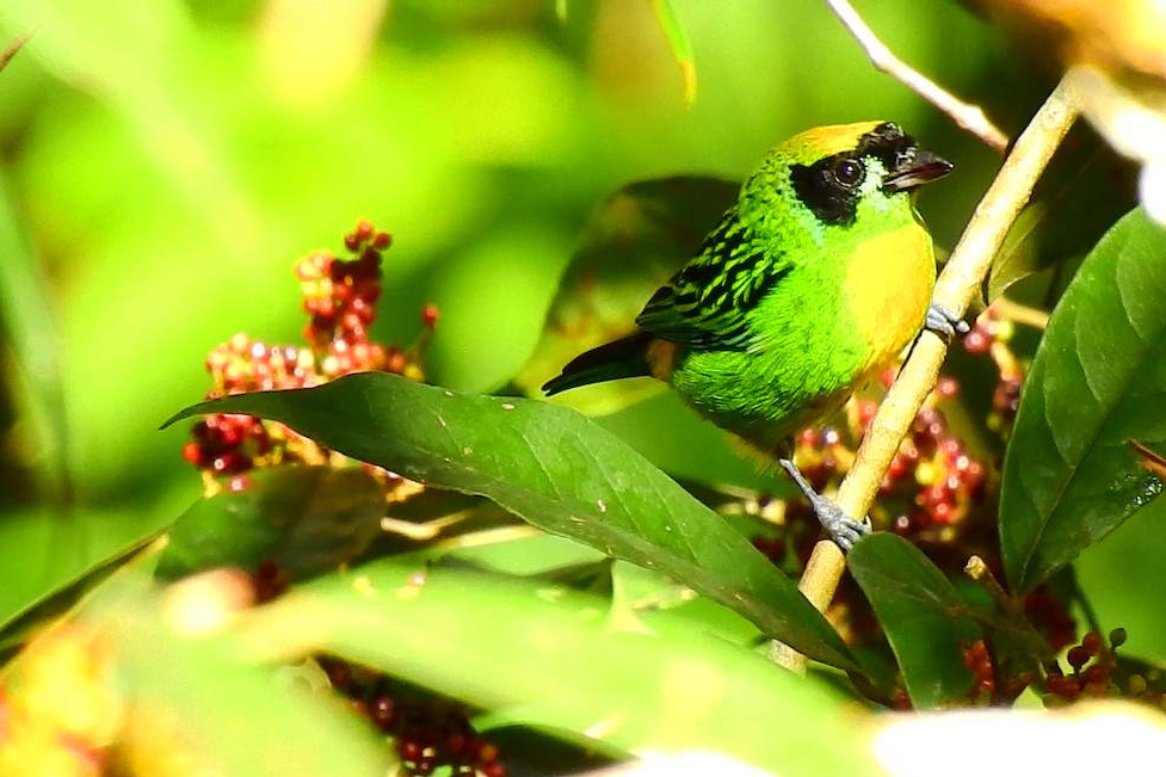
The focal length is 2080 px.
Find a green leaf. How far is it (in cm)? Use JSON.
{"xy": [546, 482], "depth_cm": 44.5}
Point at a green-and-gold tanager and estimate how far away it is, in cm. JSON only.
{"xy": [794, 297], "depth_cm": 61.1}
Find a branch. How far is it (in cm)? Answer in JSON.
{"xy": [931, 346], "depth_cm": 51.1}
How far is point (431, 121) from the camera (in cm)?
60.0
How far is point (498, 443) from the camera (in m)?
0.444
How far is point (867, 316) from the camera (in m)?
0.586
